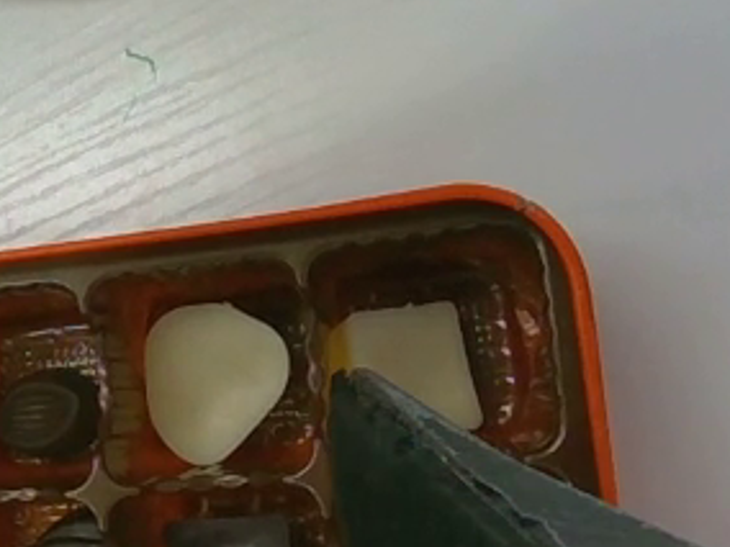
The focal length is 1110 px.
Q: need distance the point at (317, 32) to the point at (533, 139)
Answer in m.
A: About 0.055 m, straight-line.
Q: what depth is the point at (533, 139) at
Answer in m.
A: I'd estimate 0.263 m.
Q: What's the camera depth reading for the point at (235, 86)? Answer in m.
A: Its depth is about 0.268 m.
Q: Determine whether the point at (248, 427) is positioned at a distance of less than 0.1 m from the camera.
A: no
